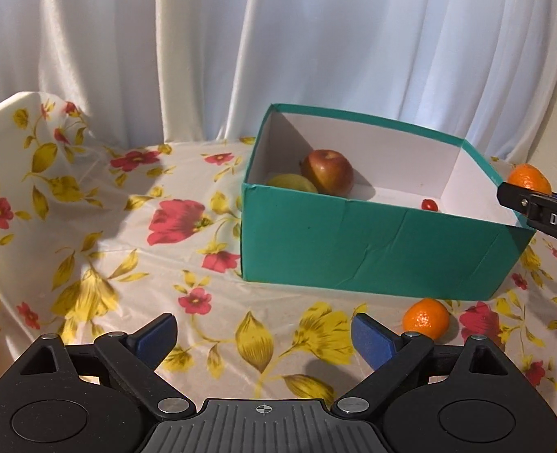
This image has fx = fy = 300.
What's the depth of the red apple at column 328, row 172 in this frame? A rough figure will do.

37 cm

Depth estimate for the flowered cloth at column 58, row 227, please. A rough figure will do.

30 cm

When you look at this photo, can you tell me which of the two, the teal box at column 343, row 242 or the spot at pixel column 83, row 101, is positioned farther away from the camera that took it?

The spot at pixel column 83, row 101

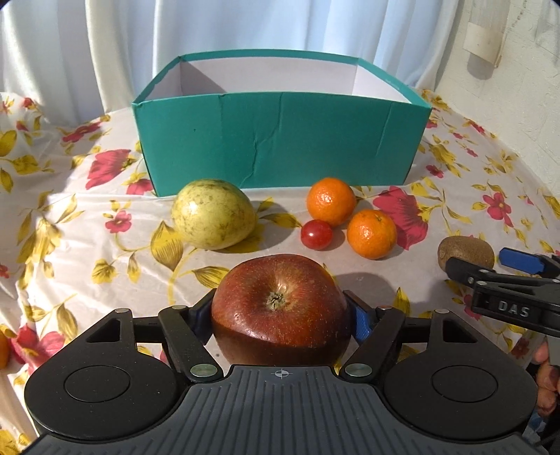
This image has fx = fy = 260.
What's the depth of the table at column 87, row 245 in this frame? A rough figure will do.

21 cm

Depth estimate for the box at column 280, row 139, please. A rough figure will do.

23 cm

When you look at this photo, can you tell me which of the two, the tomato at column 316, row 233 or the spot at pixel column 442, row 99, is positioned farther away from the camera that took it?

The spot at pixel column 442, row 99

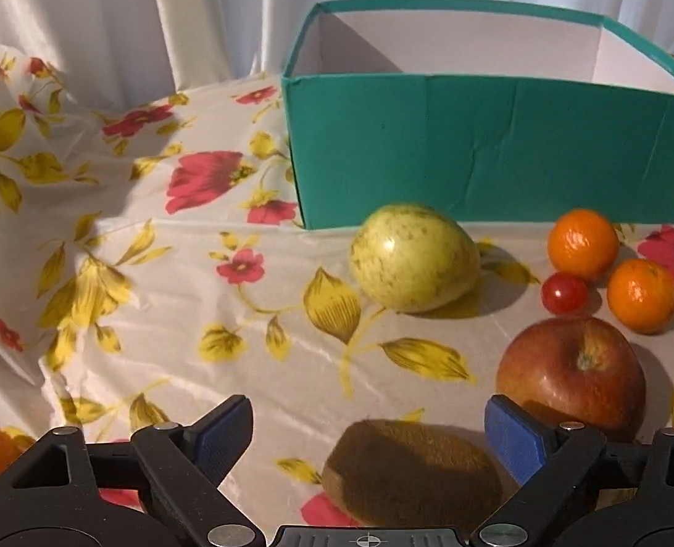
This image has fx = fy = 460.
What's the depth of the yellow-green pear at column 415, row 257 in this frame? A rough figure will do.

21 cm

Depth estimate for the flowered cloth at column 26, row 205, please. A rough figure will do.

34 cm

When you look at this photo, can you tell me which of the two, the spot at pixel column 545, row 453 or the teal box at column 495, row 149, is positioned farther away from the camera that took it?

The teal box at column 495, row 149

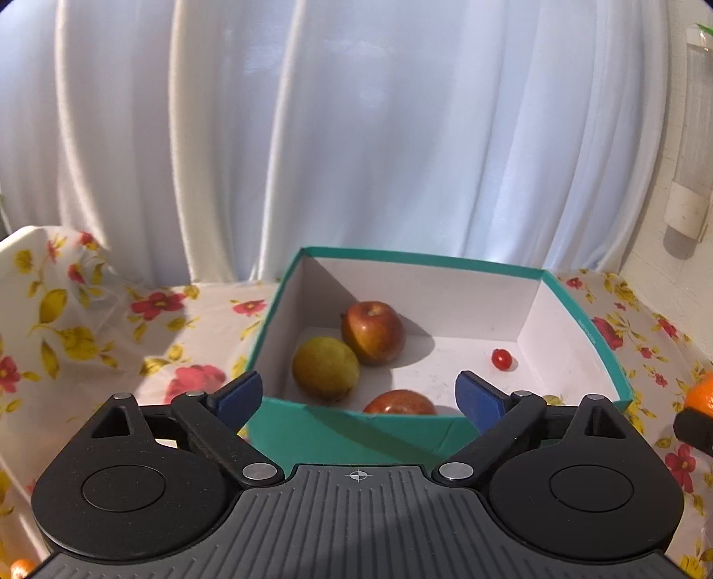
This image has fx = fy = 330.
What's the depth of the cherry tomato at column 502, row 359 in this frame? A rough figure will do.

35 cm

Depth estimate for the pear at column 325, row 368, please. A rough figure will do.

29 cm

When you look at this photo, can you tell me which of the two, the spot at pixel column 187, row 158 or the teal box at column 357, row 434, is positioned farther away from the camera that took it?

The spot at pixel column 187, row 158

